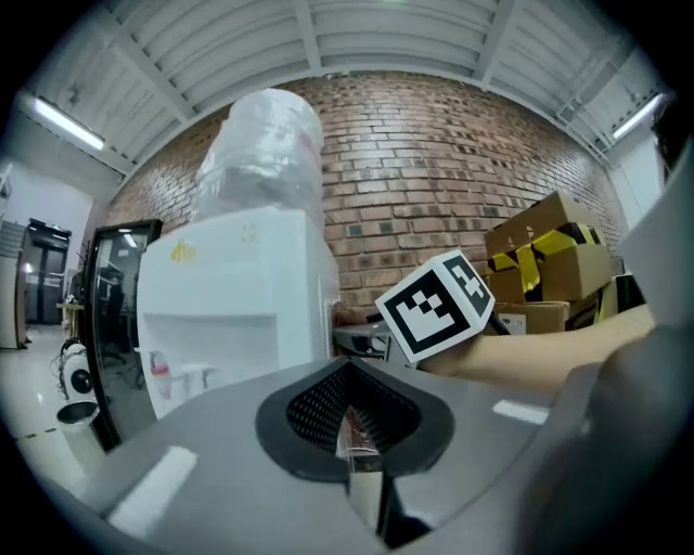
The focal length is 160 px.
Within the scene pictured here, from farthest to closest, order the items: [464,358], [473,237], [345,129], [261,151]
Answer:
[345,129] → [473,237] → [261,151] → [464,358]

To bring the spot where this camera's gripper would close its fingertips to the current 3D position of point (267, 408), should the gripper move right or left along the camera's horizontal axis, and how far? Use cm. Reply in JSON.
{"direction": "left", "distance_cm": 3.8}

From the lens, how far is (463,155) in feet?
1.888

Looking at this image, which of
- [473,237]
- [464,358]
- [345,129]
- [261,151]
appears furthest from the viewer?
[345,129]

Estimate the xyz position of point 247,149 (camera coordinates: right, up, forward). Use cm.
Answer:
(-15.9, 21.0, 20.3)

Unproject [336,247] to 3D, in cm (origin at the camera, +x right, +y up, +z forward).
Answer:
(-3.0, 10.4, 56.6)

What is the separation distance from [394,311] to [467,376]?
94 millimetres

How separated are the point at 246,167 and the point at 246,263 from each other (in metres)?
0.184

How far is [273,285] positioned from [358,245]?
18.04 inches

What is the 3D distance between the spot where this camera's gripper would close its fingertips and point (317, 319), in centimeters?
6.0

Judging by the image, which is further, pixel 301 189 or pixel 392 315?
pixel 301 189

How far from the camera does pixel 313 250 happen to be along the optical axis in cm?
16.9

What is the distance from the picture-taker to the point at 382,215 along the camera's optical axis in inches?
22.32

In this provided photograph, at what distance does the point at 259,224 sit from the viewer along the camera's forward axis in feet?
0.451

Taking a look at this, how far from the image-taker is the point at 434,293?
4.37 inches

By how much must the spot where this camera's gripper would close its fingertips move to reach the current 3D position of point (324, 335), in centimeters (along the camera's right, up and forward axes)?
(-3.2, -1.4, 7.3)

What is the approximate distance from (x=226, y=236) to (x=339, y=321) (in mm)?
178

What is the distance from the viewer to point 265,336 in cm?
14.1

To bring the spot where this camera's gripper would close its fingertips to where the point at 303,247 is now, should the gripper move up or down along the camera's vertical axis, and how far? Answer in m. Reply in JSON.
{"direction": "up", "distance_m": 0.079}

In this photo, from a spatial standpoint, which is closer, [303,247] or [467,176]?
[303,247]

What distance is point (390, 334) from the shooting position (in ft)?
0.443

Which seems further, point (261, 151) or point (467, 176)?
point (467, 176)

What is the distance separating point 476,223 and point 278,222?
72.4cm

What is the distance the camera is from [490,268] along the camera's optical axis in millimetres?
416

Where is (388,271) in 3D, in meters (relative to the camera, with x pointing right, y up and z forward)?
(0.146, 0.020, 0.540)

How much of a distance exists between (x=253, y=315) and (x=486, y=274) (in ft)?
2.368

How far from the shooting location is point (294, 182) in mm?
245
